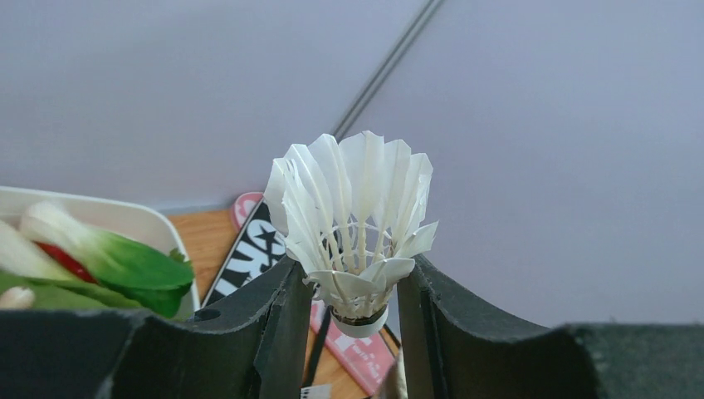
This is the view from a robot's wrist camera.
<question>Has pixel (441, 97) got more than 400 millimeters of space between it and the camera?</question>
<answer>yes</answer>
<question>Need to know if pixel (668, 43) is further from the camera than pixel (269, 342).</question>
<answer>yes</answer>
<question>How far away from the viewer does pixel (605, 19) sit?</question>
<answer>about 695 millimeters</answer>
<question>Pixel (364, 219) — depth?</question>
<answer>about 127 millimeters</answer>
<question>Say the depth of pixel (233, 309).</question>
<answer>about 76 millimeters</answer>
